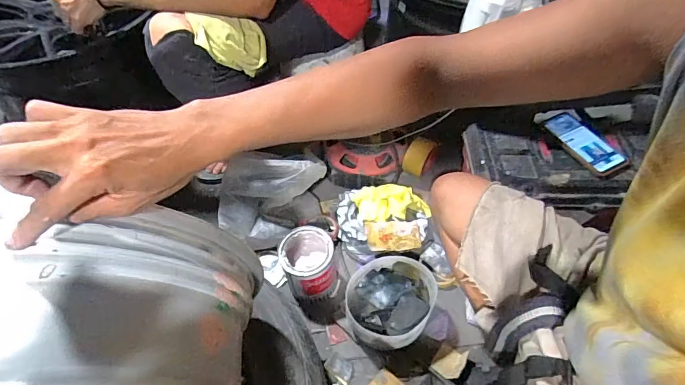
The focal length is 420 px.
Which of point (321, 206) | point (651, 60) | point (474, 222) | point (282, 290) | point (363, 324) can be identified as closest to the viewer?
point (651, 60)

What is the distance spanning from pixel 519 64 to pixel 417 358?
609mm

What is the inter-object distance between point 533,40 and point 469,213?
16.35 inches

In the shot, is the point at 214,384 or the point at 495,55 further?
the point at 214,384

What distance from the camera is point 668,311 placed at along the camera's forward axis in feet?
0.901

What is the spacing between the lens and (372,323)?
2.508ft

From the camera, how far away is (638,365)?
10.82 inches

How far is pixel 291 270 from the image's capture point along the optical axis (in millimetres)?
772

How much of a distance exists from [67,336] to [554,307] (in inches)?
18.65

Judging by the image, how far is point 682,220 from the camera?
10.23 inches

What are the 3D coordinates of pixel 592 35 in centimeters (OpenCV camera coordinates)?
(16.9, -10.6, 28.1)

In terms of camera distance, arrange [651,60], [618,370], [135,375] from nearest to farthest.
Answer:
[651,60]
[618,370]
[135,375]

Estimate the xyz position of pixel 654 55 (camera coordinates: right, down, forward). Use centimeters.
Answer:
(19.6, -8.6, 26.1)

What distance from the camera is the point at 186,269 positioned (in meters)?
0.411

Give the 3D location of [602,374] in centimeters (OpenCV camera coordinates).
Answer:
(19.9, 13.9, 31.8)

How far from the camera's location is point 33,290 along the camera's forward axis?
32.9cm

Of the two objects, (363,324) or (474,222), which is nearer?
(474,222)

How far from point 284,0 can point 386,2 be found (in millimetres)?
674

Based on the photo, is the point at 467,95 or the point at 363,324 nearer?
the point at 467,95

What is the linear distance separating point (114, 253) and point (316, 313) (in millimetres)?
526

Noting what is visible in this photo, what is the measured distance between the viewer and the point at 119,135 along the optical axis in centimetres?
32.2

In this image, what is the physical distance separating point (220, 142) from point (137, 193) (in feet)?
0.255

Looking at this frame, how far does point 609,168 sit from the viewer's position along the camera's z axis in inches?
30.51
